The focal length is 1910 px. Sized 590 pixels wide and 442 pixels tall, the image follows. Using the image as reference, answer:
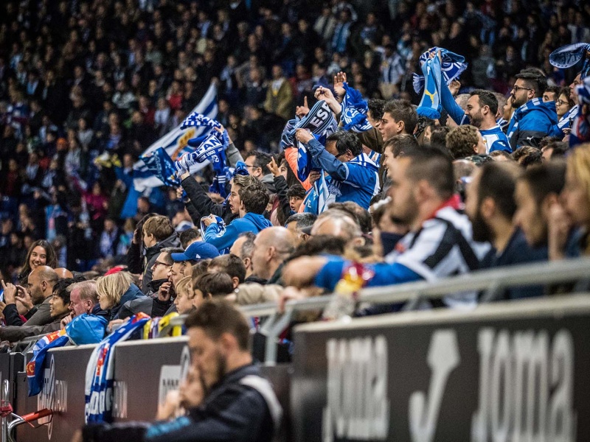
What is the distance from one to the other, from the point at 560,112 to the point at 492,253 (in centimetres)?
897

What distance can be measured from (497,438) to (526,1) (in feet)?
75.3

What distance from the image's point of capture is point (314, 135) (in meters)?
17.1

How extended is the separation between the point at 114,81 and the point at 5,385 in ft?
77.5

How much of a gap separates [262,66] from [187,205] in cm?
1335

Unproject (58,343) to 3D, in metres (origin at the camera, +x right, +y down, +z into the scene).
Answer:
(-1.88, 0.98, 15.18)

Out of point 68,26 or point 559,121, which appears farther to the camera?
point 68,26

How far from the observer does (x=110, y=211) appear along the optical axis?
1330 inches

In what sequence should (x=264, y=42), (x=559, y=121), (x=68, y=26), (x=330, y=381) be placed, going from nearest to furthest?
(x=330, y=381), (x=559, y=121), (x=264, y=42), (x=68, y=26)

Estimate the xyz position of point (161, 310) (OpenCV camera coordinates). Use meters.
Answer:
(-1.08, 0.73, 15.45)

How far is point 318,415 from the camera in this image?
769cm

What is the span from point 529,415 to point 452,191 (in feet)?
8.78

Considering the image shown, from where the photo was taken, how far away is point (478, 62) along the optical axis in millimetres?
26641

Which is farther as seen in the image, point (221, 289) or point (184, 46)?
point (184, 46)

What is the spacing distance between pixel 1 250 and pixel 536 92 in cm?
2051

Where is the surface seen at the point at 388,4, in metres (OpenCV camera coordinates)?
(1.55, -3.62, 31.80)

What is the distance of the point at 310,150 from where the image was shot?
15430 mm

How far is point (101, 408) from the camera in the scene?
12.0 metres

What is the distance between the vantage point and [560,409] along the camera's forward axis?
5.18 meters

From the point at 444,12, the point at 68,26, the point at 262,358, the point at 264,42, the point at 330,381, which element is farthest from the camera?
the point at 68,26

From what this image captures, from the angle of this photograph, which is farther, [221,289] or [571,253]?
[221,289]

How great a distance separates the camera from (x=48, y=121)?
41.0 metres

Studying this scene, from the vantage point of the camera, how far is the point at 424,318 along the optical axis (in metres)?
6.38
